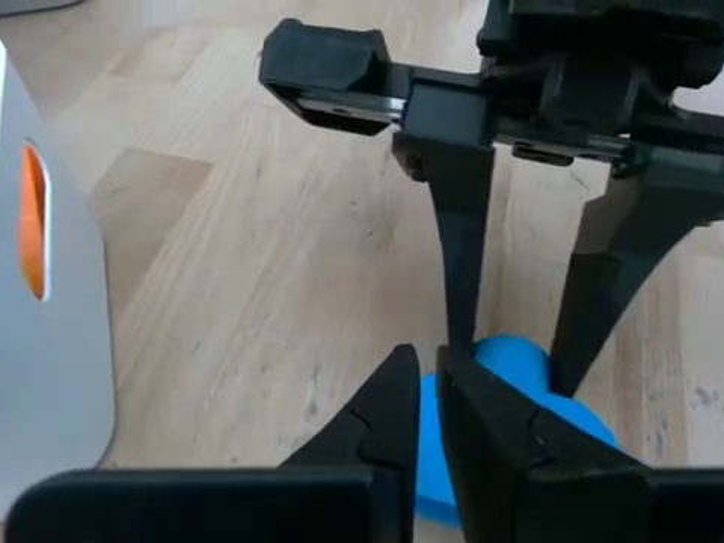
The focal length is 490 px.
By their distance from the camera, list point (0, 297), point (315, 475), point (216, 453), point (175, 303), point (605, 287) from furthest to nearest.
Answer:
point (175, 303) > point (216, 453) > point (605, 287) > point (0, 297) > point (315, 475)

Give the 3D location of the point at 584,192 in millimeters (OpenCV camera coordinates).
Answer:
(104, -37, 224)

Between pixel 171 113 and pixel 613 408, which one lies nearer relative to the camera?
pixel 613 408

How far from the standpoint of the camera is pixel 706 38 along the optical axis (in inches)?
4.25

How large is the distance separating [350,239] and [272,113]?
9.3cm

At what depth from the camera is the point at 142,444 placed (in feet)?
0.53

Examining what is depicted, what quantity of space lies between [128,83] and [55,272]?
0.565 feet

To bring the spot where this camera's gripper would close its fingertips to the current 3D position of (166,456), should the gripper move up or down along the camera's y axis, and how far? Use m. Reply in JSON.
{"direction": "down", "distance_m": 0.040}

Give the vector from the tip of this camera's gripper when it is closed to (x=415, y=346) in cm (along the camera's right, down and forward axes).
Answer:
(0.7, 0.8, 7.2)

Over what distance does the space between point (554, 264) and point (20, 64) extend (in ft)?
1.02

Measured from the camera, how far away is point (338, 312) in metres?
0.19

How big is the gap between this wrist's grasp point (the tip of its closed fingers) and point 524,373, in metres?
0.05

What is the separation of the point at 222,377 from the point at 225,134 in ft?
0.43

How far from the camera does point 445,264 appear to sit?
147 millimetres

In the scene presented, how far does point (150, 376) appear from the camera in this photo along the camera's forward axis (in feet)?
0.58

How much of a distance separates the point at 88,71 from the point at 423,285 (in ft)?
0.76

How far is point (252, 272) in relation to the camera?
7.93 inches

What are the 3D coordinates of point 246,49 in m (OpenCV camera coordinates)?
(-0.068, -0.132, 0.291)

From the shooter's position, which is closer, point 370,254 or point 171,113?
point 370,254

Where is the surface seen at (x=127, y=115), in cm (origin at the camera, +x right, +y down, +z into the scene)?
(-12.2, -8.2, 25.9)

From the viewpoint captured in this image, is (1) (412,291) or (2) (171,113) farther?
(2) (171,113)

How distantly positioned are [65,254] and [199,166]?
9.3cm

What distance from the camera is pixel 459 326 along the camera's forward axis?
15.0 centimetres

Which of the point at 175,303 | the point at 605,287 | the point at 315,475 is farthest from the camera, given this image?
the point at 175,303

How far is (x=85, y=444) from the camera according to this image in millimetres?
146

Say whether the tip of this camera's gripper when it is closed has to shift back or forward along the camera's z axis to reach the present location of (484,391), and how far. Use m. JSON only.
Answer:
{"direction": "back", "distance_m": 0.029}

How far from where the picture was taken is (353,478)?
3.5cm
